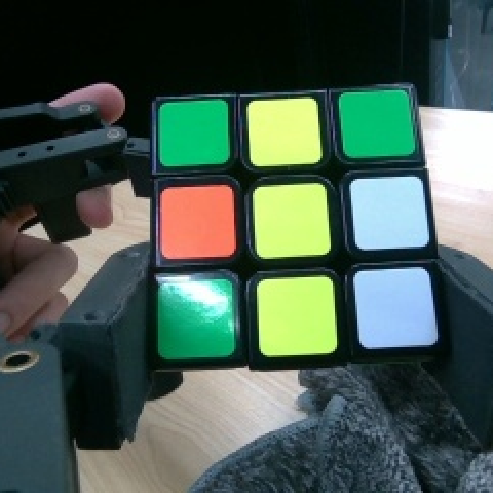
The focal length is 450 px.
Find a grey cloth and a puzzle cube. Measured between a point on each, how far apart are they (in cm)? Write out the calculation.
Grey cloth: pixel (372, 436), depth: about 15.6 cm
Puzzle cube: pixel (294, 218), depth: about 9.4 cm
Offset across the image: about 8.0 cm
Depth offset = 15.6 - 9.4 = 6.2 cm
Straight-line distance = sqrt(offset across the image^2 + depth offset^2) = sqrt(8.0^2 + 6.2^2) = 10.1 cm
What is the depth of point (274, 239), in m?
0.093
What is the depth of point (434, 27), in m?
1.281
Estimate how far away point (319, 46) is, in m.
1.381
